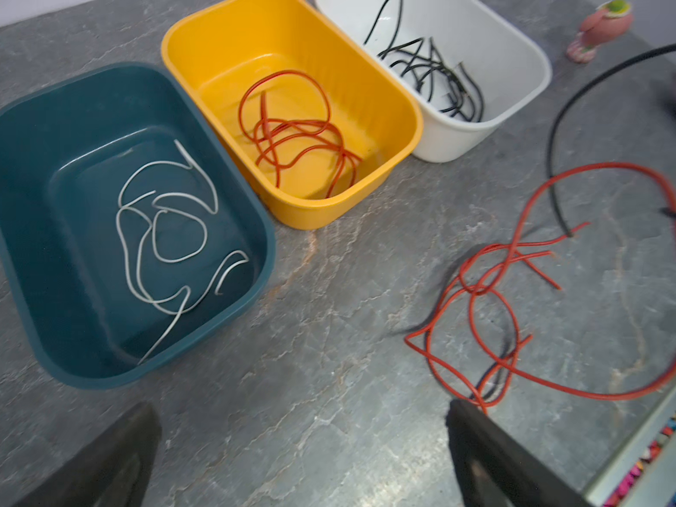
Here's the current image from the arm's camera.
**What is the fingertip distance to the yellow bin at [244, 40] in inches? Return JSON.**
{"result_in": 14.9}

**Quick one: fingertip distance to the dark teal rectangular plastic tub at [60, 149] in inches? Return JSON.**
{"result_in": 12.8}

